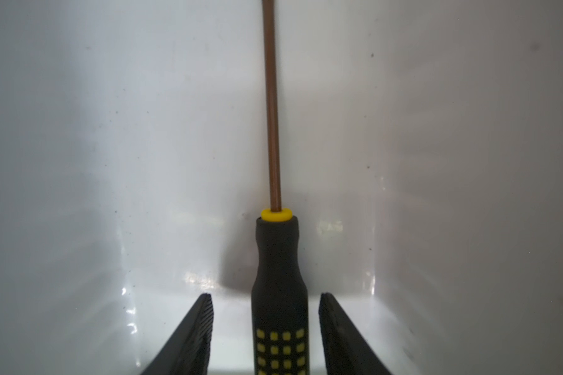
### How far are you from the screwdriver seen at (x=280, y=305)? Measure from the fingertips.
About 0.009 m.

